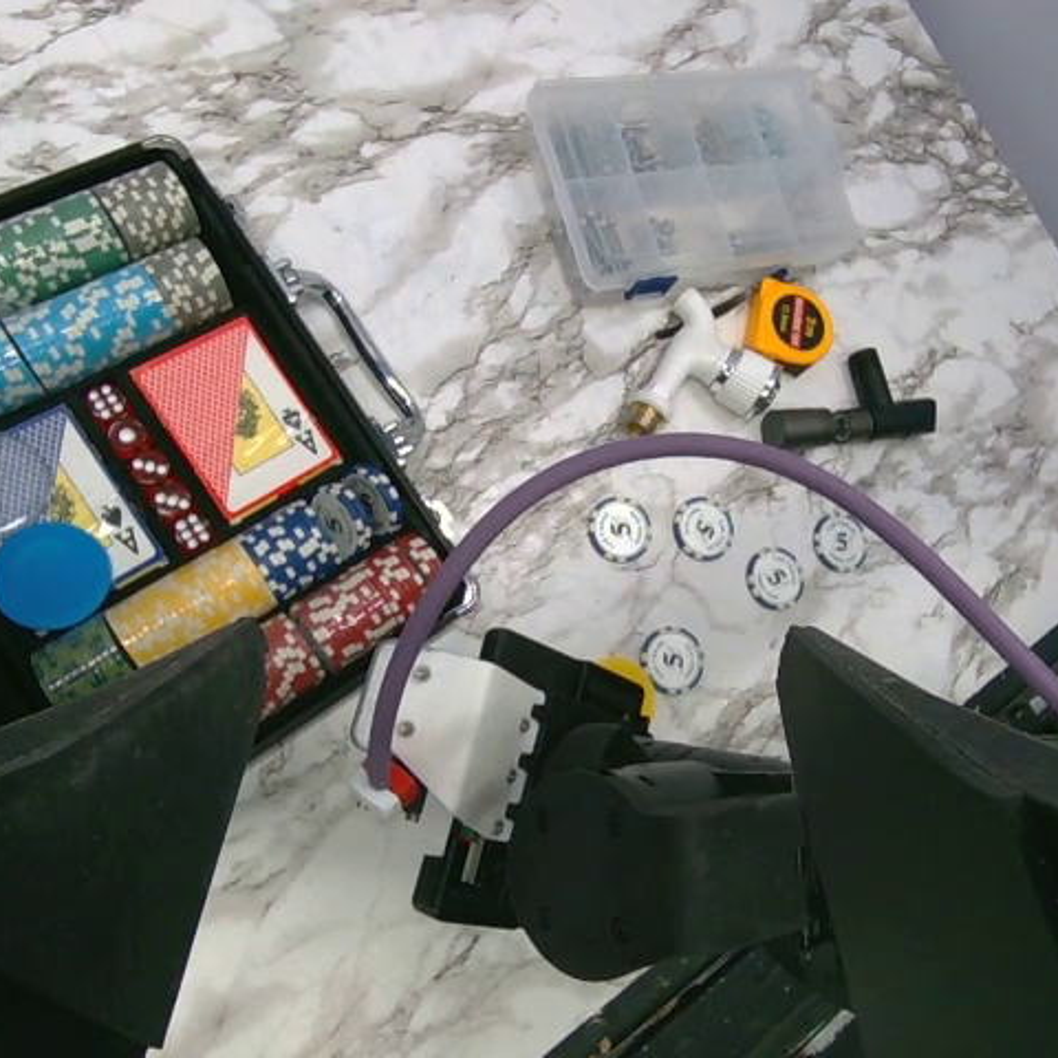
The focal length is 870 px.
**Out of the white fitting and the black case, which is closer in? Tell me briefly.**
The closer one is the black case.

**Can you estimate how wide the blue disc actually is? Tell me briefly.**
It measures about 2.0 in.

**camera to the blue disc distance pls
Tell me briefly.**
Roughly 15.4 in from the viewpoint.

